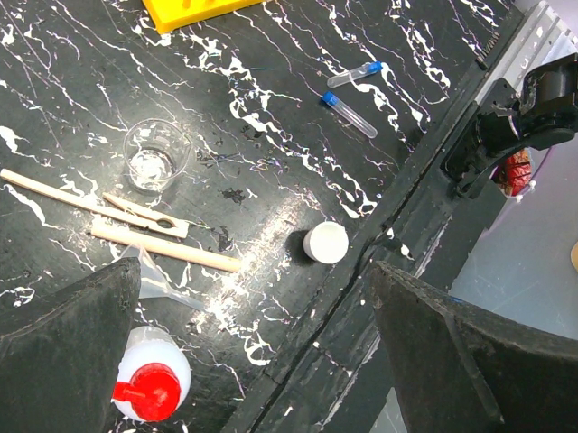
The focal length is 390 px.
Seen from the camera, the spot at pixel <24, 170> lies at a depth of 35.0 cm.
The straight-line distance between the spot at pixel <52, 214> and the spot at pixel <24, 170> is 4.9 cm.
The spot at pixel <512, 356> appears at a camera distance of 7.1 cm.
